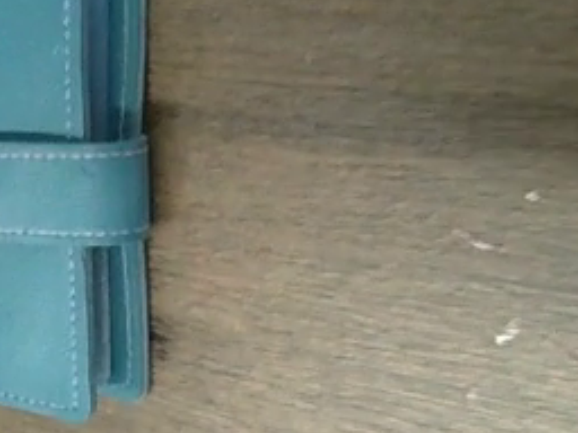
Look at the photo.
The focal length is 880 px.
What is the distance between the camera and point (260, 310) (centimeters)?
=> 19 cm
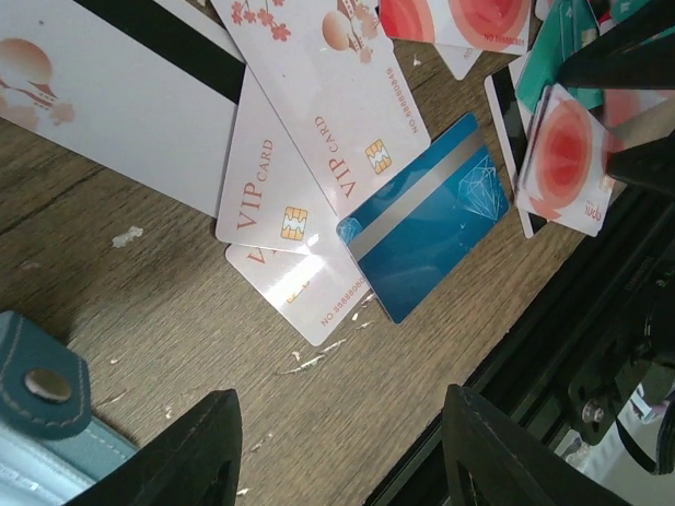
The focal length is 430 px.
What is the distance between the camera and point (379, 428) (centimeters)?
=> 19 cm
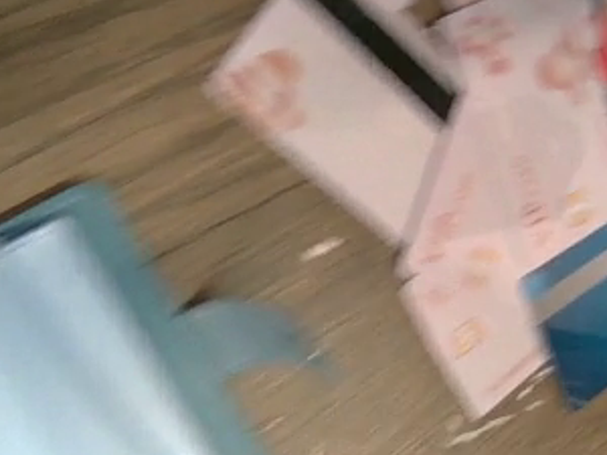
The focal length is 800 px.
What is the distance between the camera and point (94, 142) (centimeters)?
=> 20 cm
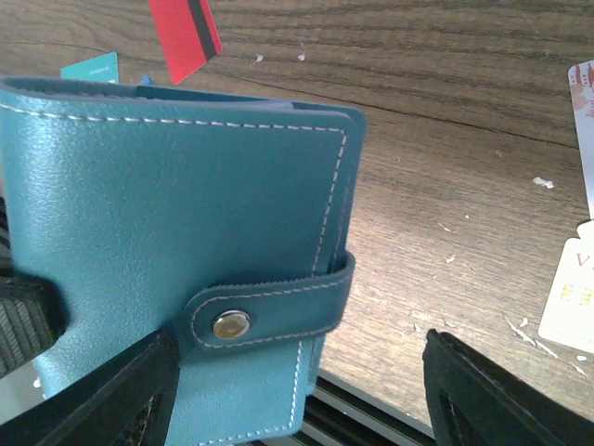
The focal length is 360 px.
What is the distance between the camera and point (413, 261) (centimeters)?
=> 22 cm
